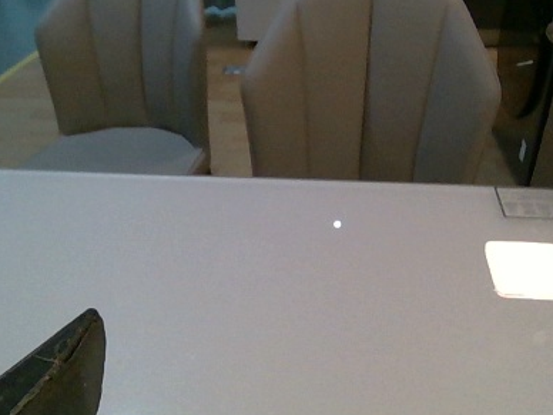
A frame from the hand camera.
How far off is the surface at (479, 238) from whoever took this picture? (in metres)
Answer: 0.710
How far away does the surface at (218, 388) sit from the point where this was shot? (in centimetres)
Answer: 52.6
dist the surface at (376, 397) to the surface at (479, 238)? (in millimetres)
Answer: 290
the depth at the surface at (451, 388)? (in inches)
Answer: 20.4
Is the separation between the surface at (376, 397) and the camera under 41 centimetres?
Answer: no
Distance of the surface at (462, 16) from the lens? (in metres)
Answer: 0.967
